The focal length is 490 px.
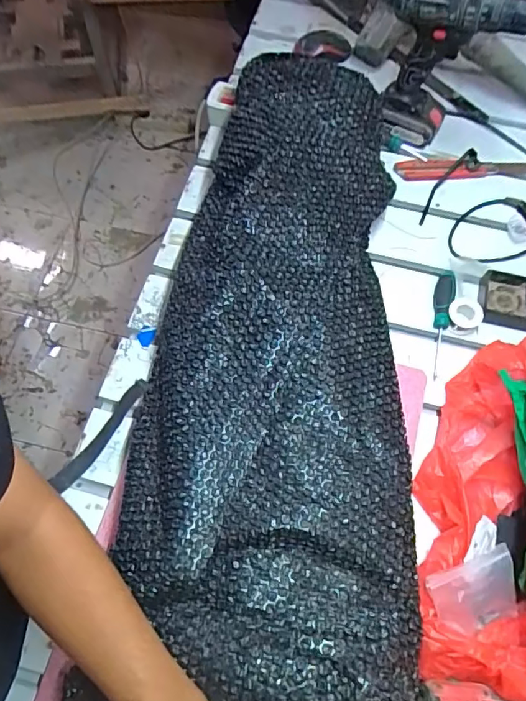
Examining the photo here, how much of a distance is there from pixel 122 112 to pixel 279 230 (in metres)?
1.554

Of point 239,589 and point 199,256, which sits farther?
point 199,256

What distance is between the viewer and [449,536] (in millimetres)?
512

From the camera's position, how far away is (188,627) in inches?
16.30

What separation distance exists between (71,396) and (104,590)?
3.789ft

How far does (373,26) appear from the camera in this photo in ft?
2.761

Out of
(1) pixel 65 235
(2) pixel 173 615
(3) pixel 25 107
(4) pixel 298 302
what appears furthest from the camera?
(3) pixel 25 107

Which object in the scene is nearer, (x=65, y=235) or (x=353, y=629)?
(x=353, y=629)

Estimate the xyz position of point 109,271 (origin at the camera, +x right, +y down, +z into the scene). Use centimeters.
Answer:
(-50.9, -25.6, 163.9)

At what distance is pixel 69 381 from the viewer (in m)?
1.476

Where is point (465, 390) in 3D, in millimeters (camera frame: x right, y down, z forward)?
(255, 52, 617)

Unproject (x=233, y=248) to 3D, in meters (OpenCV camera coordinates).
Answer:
(-0.036, -0.120, 0.599)

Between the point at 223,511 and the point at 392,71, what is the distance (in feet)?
2.560

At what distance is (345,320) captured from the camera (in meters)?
0.593

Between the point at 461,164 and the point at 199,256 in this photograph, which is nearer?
the point at 199,256

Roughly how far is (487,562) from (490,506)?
8.9 centimetres

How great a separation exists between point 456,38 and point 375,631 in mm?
721

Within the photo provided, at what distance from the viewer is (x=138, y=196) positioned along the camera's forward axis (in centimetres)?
175.7

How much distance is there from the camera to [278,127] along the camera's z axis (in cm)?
65.3

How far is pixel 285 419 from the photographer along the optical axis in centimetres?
53.7

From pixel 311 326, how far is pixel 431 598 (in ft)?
1.044

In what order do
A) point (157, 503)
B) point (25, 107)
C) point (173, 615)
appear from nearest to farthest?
point (173, 615) → point (157, 503) → point (25, 107)

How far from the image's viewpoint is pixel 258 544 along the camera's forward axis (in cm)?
47.6
